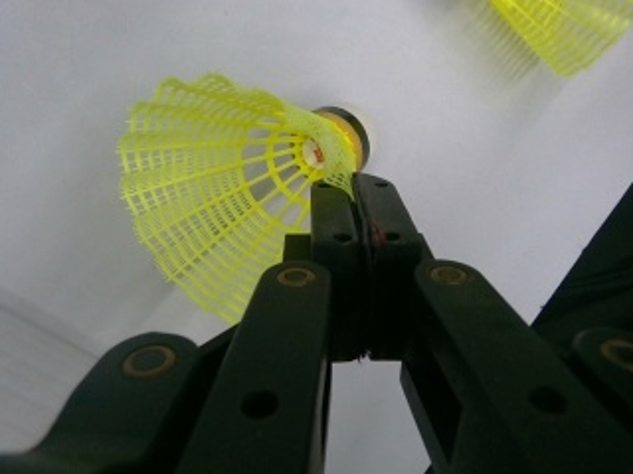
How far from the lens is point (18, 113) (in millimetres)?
139

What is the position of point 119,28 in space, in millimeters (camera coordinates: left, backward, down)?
(65, -144, -69)

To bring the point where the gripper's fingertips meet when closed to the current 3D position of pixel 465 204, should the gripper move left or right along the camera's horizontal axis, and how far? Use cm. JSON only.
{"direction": "right", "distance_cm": 6.1}

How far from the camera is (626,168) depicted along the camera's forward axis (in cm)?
21.9

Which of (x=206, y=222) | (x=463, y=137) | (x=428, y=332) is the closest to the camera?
(x=428, y=332)

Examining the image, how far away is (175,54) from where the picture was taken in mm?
150

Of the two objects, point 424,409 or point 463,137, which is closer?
point 424,409

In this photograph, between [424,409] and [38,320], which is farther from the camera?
[38,320]

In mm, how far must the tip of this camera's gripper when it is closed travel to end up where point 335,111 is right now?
64

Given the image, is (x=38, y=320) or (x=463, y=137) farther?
(x=463, y=137)

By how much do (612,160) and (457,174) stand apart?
9.4 centimetres

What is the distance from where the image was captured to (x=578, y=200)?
213mm

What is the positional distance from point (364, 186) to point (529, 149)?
0.125m

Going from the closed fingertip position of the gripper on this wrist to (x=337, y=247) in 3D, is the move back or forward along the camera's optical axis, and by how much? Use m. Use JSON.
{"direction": "back", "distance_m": 0.019}

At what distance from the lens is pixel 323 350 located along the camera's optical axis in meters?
0.062

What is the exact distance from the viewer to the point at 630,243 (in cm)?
30.3

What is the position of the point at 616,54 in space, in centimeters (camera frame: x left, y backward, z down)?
(-14.8, -20.7, -9.1)

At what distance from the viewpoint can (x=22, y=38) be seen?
13.6 cm

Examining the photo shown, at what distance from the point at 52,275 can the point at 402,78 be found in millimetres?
151

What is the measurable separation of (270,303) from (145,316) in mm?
104

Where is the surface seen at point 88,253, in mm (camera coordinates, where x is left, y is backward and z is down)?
(79, -150, 6)

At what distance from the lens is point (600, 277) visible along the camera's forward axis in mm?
309

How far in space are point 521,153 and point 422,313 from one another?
154 mm

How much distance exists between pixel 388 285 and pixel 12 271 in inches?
5.06

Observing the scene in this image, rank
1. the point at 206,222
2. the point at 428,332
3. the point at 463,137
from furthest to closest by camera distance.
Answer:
1. the point at 463,137
2. the point at 206,222
3. the point at 428,332

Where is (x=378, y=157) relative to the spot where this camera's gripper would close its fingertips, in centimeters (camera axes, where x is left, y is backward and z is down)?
(-1.9, -7.0, -2.9)

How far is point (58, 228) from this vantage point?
14.6cm
